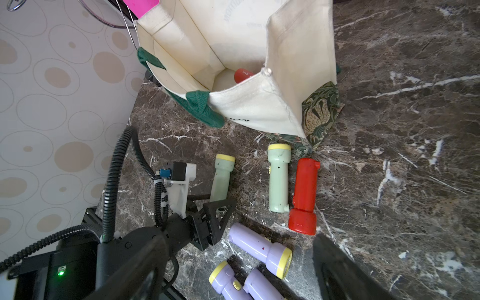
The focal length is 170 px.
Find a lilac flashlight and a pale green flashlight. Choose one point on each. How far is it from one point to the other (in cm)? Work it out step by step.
Lilac flashlight: at (274, 254), depth: about 28.7 cm
Pale green flashlight: at (279, 150), depth: about 32.0 cm
Gap in the image plane: about 16.6 cm
Depth gap = 32.0 - 28.7 = 3.3 cm
Straight-line distance = sqrt(gap in the image plane^2 + depth gap^2) = sqrt(16.6^2 + 3.3^2) = 16.9 cm
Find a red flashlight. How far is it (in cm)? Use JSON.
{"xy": [302, 221], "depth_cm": 27.7}
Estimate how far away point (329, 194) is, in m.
0.30
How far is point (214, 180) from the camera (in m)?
0.38
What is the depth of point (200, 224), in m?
0.28
